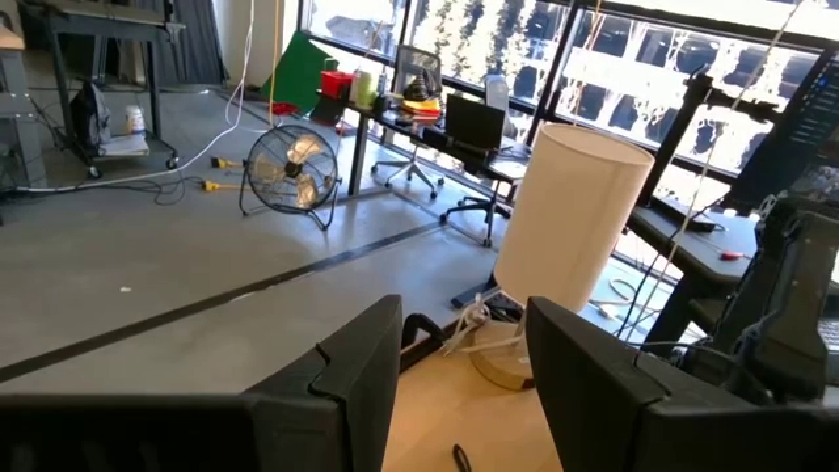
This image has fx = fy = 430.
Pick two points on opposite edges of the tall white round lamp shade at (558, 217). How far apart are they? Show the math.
Actual size ≈ 14.4 cm
Edge pixels: (516, 203), (617, 237)
Apparent size = √((617 − 516)² + (237 − 203)²) = 107 px
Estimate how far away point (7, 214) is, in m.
2.151
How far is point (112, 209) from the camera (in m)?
2.405
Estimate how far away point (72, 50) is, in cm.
342.2
